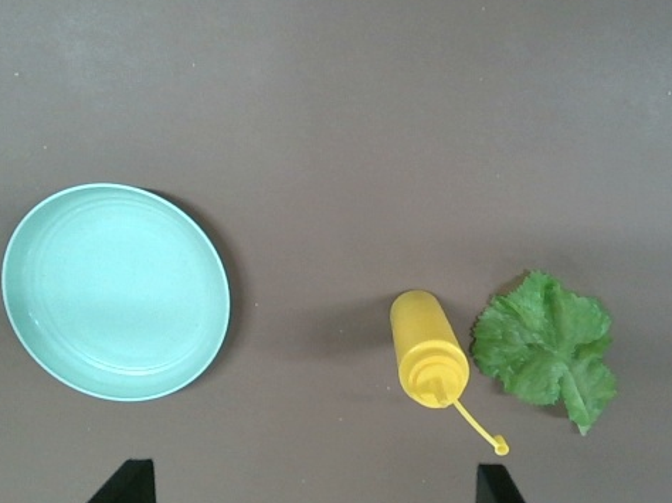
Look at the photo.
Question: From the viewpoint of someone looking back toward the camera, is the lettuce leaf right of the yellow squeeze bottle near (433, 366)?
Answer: no

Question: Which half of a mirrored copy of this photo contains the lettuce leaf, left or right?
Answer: left

